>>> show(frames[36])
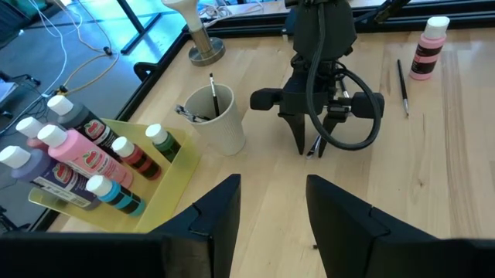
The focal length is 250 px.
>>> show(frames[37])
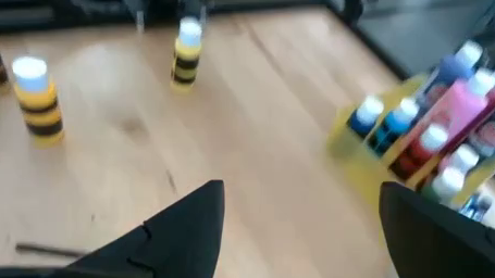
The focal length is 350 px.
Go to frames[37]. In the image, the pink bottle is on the right.
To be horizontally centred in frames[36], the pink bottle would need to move right.
